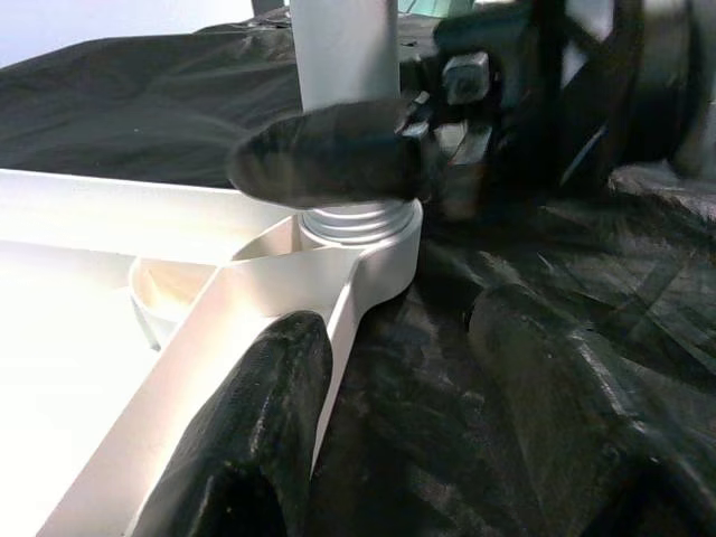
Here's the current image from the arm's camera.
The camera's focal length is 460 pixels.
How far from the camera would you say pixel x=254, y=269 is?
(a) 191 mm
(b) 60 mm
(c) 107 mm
(a)
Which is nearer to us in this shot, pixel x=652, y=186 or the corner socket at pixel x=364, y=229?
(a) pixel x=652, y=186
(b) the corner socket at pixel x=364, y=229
(b)
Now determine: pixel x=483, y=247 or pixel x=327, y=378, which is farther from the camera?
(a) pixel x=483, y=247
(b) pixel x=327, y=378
(a)
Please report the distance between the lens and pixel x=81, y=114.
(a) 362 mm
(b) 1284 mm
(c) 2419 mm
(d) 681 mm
(a)
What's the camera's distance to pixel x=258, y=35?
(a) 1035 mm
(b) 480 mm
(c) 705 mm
(b)
